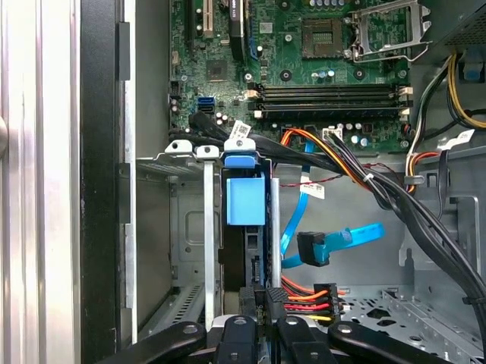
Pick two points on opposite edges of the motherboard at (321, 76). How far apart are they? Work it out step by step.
True size ~ 24.2 cm
Endpoints: (171, 76), (408, 76)
Size in the image = 408 - 171 = 237 px
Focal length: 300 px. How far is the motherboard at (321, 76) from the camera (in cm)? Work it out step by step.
Distance from the camera = focal length * true size / size in the image = 300 * 24.2 / 237 = 30.6 cm
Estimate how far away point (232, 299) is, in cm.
17.0
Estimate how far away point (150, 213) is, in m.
0.258
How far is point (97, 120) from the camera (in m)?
0.153
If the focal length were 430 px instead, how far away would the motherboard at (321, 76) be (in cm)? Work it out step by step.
Distance from the camera = focal length * true size / size in the image = 430 * 24.2 / 237 = 43.9 cm
